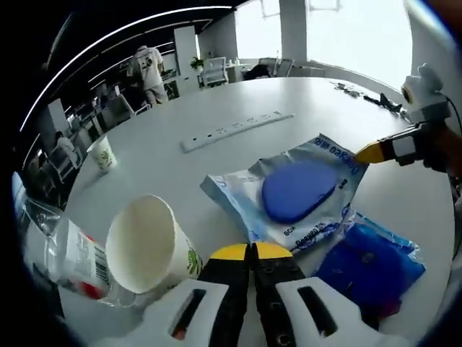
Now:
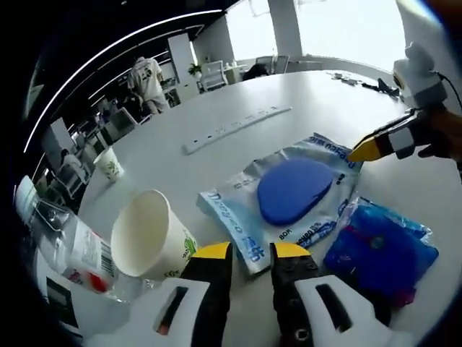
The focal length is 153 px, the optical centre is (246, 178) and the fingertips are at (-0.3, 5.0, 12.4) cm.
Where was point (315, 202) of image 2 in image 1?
[320, 202]
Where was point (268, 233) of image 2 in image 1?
[272, 228]
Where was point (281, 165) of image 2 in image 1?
[286, 167]
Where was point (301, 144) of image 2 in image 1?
[306, 145]
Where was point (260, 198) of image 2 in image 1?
[264, 196]
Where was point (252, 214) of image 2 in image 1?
[256, 210]
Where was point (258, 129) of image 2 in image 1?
[260, 133]
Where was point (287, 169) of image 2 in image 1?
[292, 170]
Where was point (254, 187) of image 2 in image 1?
[259, 185]
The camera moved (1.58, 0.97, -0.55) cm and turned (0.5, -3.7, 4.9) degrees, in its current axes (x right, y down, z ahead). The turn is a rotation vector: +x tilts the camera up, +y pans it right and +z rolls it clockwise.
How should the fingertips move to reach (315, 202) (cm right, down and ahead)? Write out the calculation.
Same point in image 1: (320, 202)
Lens distortion: too large to triangulate
Depth ≈ 16.0 cm
Right of the camera ≈ 7.8 cm
Down from the camera ≈ 2.7 cm
Offset = (right, down, depth) - fingertips = (7.8, 2.7, 16.0) - (-0.3, 5.0, 12.4) = (8.1, -2.3, 3.6) cm
If I closed now, would that point be between the fingertips? no
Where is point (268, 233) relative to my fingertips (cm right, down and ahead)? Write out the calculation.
Same point in image 1: (272, 228)
Lens distortion: small
With the camera's turn undone = (272, 228) rotated by (-0.5, 3.7, -4.9) degrees = (287, 227)
Shift in x = 287 - 268 = 19 px
Pixels from centre = 287 - 246 = 41 px
Depth = (focal length × move right - pixels from centre × move ahead) / shift = (153 × 1.58 - 41 × (-0.55)) / 19 = (241.74 - (-22.55)) / 19 = 264.29 / 19 = 13.9 cm
Right of the camera ≈ 2.1 cm
Down from the camera ≈ 5.2 cm
Offset = (right, down, depth) - fingertips = (2.1, 5.2, 13.9) - (-0.3, 5.0, 12.4) = (2.4, 0.2, 1.5) cm
If I closed now, would that point be between the fingertips? maybe
